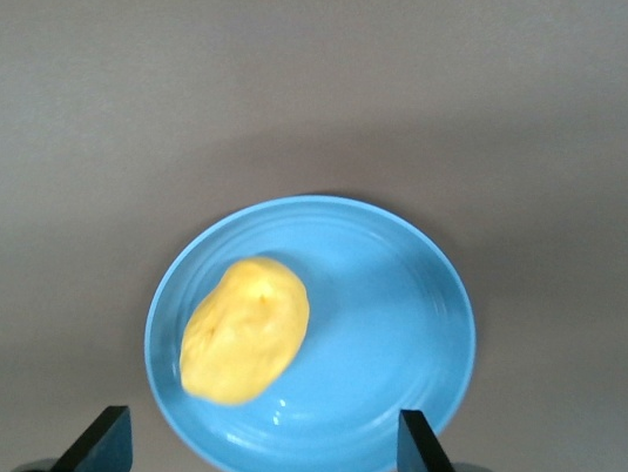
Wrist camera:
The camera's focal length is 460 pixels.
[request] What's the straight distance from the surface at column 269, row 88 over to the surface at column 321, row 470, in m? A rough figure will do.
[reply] about 0.25 meters
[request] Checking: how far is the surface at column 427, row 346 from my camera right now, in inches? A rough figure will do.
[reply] about 11 inches
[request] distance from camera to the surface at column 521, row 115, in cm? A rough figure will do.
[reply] about 26 centimeters
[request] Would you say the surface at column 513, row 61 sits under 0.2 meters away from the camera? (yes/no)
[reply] no
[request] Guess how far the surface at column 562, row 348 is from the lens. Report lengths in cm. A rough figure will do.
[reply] about 30 centimeters
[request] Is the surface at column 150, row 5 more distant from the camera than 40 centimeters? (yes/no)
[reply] no
